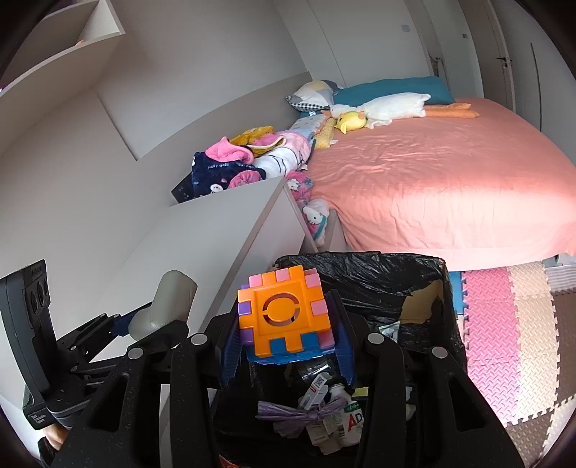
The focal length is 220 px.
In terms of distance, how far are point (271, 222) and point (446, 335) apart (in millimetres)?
370

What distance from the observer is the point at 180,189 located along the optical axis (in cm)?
77.5

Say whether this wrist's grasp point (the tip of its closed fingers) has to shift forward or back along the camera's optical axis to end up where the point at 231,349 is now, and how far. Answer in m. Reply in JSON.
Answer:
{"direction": "back", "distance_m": 0.051}

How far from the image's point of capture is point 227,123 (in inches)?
39.98

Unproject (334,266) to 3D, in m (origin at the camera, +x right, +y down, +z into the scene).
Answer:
(0.083, 0.044, 0.389)

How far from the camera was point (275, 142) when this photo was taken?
3.021ft

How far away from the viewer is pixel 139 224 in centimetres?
63.3

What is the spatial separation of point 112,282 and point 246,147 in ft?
2.15

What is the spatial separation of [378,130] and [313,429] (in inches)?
57.75

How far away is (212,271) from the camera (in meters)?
0.35

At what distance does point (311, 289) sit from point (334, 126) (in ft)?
5.31

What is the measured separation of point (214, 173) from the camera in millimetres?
728

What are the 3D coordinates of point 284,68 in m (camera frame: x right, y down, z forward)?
(-0.037, -1.642, 1.618)

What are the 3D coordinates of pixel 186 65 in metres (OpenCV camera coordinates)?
(-0.489, -0.854, 0.725)

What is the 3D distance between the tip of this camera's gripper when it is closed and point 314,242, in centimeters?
50.9

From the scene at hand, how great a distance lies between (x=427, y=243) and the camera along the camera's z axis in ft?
2.57

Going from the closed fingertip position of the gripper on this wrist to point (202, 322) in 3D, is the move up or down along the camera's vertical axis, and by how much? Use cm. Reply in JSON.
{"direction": "down", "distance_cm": 7.5}

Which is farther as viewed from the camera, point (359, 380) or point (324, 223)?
point (324, 223)

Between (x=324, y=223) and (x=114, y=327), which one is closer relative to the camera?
(x=114, y=327)

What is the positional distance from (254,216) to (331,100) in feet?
5.59

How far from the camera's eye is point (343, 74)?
212.5cm

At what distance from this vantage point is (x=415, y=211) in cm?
73.3

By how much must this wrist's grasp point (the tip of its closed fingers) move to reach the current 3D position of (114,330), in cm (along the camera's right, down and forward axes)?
(-16.6, 4.7, 2.0)

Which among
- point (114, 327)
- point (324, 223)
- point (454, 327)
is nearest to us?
point (114, 327)

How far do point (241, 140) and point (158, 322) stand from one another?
0.86 meters

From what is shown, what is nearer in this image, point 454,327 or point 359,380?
point 359,380

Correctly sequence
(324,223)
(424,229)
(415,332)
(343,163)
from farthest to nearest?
(343,163) > (424,229) > (324,223) > (415,332)
